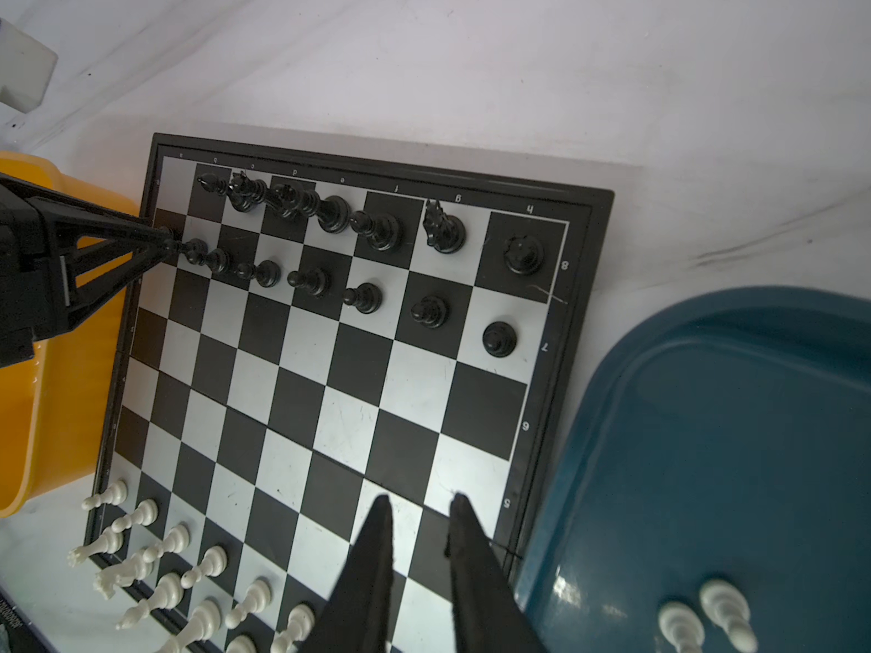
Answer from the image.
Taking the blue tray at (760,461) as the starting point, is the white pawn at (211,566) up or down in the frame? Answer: Down.
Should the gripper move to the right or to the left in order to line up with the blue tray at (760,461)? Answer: Right.
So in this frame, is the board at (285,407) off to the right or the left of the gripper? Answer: Left.
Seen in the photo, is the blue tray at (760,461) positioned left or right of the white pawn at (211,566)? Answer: Right.
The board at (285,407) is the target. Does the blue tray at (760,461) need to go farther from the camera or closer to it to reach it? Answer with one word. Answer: Farther.
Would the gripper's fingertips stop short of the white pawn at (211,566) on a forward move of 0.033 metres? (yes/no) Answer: Yes.
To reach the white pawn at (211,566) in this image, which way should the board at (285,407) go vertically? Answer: Down.
